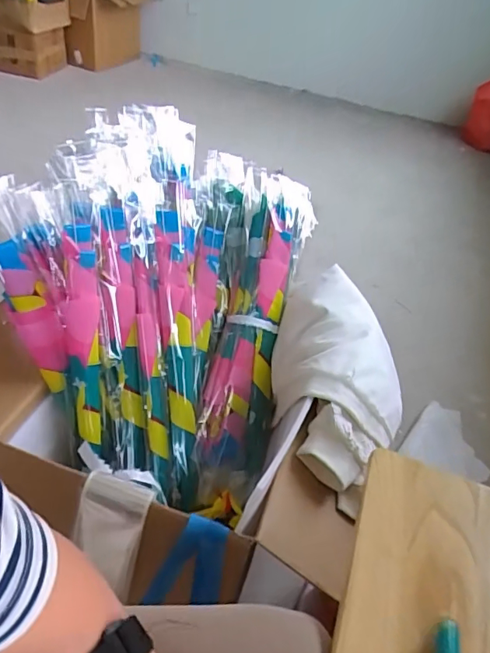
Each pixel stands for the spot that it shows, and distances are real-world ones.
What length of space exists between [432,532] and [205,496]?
19.28 inches

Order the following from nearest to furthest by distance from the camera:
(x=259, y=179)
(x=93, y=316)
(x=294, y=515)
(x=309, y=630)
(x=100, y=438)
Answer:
(x=309, y=630), (x=294, y=515), (x=93, y=316), (x=100, y=438), (x=259, y=179)

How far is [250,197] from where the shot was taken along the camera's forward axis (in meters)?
0.981

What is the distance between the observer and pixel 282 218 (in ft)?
3.065

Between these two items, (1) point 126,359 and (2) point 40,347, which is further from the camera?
(1) point 126,359

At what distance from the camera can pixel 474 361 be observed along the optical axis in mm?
1411

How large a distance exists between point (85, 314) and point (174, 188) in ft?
0.946

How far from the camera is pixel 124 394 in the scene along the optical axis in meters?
0.995

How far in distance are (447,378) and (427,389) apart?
0.085 metres

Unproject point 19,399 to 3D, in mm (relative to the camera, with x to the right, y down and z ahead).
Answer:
(-364, 117, 771)

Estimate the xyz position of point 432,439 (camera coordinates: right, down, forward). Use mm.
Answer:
(482, 290, 1227)

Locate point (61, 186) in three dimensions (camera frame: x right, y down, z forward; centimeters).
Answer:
(-29.5, -22.5, 77.0)

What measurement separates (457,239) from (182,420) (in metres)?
1.614

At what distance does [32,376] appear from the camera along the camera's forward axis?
2.471ft

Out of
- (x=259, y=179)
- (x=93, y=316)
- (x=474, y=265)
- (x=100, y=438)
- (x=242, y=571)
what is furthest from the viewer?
(x=474, y=265)

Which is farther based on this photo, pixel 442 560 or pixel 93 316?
pixel 93 316

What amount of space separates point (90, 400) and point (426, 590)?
57.4 centimetres

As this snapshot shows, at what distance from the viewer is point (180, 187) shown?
873 millimetres

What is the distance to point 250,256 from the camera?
3.057ft

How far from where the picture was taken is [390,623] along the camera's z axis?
1.358 ft

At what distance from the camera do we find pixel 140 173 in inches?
34.04

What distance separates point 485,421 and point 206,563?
0.967 m
